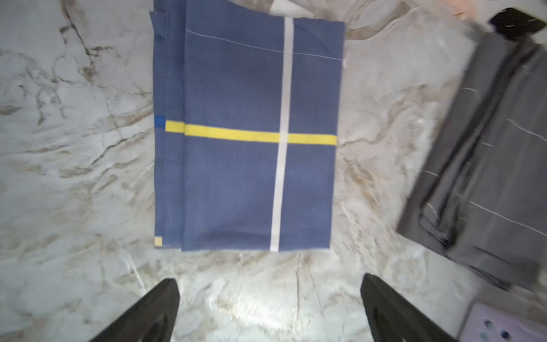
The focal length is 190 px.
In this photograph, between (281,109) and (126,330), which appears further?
(281,109)

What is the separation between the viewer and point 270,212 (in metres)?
0.192

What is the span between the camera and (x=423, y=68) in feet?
0.712

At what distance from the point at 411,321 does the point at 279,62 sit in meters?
0.197

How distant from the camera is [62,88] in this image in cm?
16.5

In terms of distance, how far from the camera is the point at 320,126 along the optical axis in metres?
0.197

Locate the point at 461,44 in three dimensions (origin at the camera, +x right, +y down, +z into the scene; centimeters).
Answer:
(22.2, -14.2, 22.2)

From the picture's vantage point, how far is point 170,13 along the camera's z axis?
0.554 ft

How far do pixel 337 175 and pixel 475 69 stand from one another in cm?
20.2

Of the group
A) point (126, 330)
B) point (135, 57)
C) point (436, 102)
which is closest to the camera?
point (126, 330)

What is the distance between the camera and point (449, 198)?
0.732 ft

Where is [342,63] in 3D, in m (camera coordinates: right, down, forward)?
(0.074, -0.108, 0.199)

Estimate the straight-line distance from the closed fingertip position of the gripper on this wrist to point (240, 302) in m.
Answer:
0.139

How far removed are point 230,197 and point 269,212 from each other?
0.041 m

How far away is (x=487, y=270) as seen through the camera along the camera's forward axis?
9.13 inches

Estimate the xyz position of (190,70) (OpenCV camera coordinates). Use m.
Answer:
(-0.072, -0.087, 0.172)

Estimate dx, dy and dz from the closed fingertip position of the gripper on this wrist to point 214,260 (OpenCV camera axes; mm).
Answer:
(-58, 33, 103)

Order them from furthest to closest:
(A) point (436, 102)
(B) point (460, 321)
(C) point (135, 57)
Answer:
1. (B) point (460, 321)
2. (A) point (436, 102)
3. (C) point (135, 57)

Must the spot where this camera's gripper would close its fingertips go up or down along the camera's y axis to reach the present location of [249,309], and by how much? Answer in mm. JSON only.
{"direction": "down", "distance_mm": 87}

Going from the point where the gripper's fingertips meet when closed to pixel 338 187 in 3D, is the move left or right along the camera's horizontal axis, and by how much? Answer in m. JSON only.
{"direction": "right", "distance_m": 0.075}

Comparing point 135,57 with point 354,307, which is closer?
point 135,57

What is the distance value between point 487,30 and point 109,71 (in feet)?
1.342

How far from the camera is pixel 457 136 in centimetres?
22.2

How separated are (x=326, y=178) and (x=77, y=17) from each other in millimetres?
259

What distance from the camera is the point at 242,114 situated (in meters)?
0.188

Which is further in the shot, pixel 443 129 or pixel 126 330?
pixel 443 129

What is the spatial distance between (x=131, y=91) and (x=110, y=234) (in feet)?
0.414
